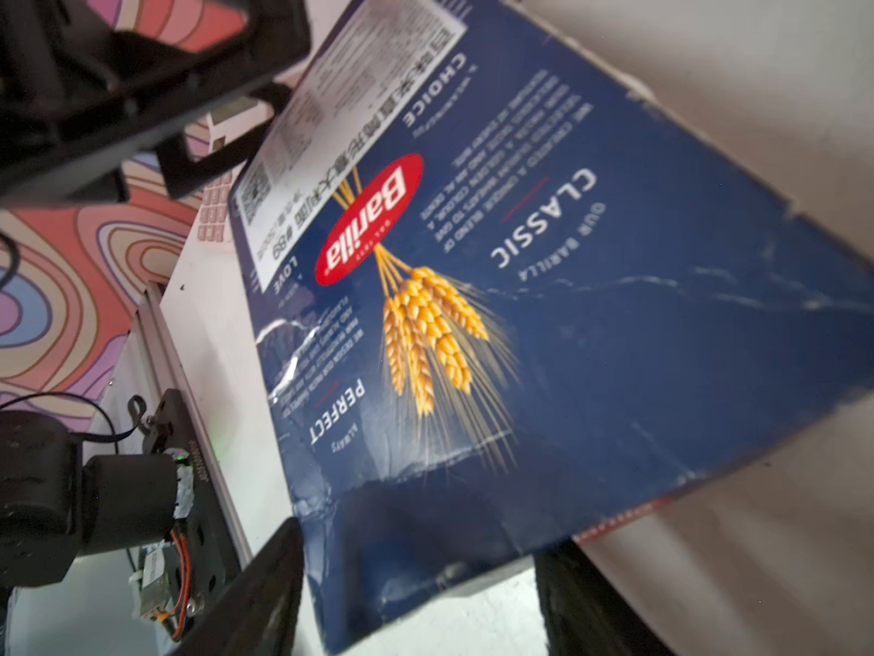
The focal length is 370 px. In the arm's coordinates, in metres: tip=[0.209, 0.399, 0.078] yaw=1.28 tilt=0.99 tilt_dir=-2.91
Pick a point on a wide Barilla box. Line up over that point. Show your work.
Wide Barilla box: pixel (554, 317)
Going straight down, the gripper lands at: (418, 537)
Offset right in the image: about 0.042 m
Offset up in the image: about 0.046 m
Image right, in the arm's axes = (cos(yaw), sin(yaw)) = (cos(1.28), sin(1.28)) = (0.287, 0.958)
Image up, in the arm's axes = (-sin(yaw), cos(yaw)) = (-0.958, 0.287)
Move = offset right * image right + offset up * image up = 0.042 * (0.287, 0.958) + 0.046 * (-0.958, 0.287) = (-0.032, 0.053) m
Target = tip + move = (0.209, 0.399) + (-0.032, 0.053) = (0.177, 0.452) m
Length of the move = sqrt((-0.032)^2 + 0.053^2) = 0.062 m
Lined up before the move (within 0.02 m)? 0.062 >= 0.02, so no
